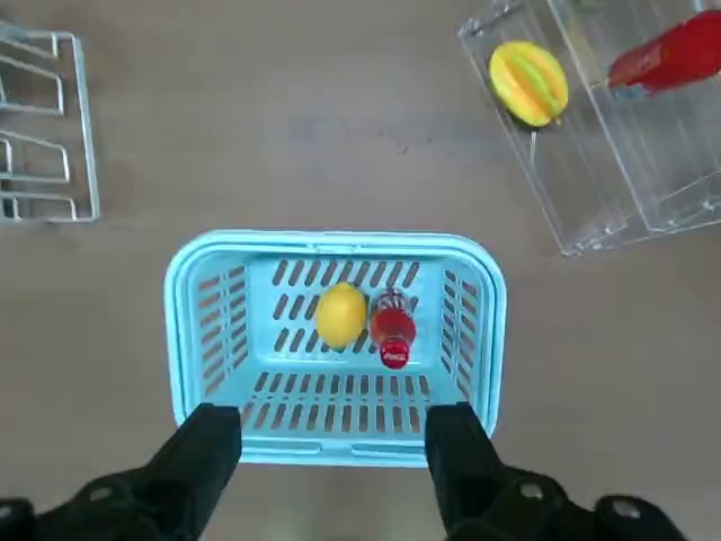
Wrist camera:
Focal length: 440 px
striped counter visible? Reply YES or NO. NO
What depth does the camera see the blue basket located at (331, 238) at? 15.7 inches
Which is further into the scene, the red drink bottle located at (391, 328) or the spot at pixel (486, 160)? the spot at pixel (486, 160)
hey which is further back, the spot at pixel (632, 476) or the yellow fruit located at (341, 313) the spot at pixel (632, 476)
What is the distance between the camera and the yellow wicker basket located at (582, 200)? This photo doesn't show any yellow wicker basket.
